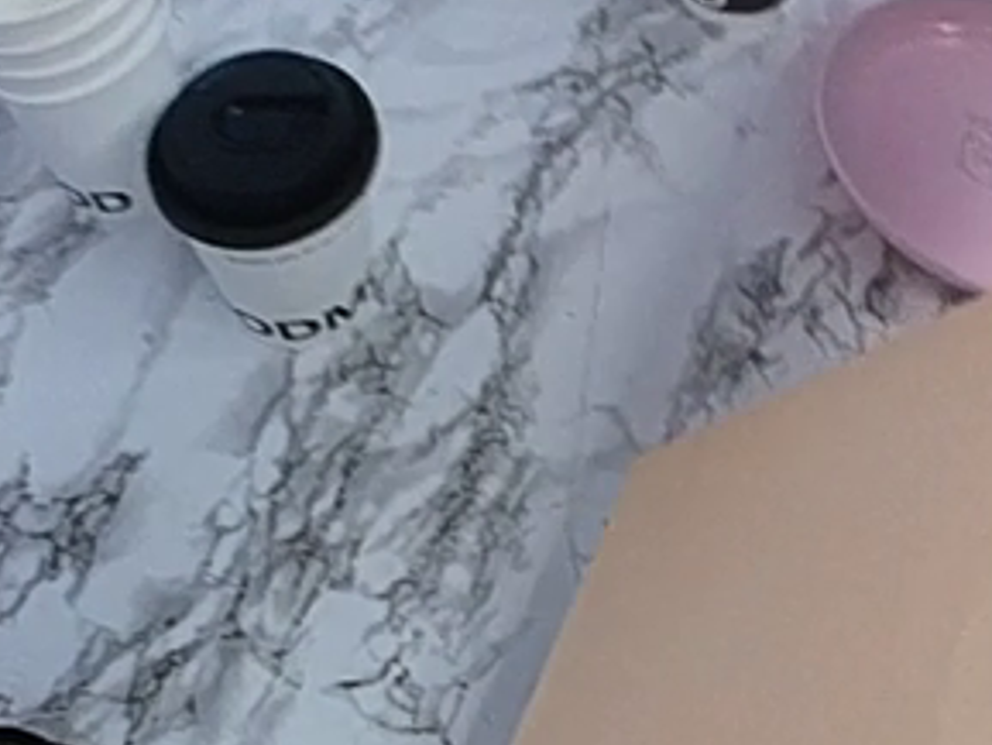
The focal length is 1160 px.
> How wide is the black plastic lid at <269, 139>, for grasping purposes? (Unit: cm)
8.6cm
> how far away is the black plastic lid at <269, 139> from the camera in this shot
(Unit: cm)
40.9cm
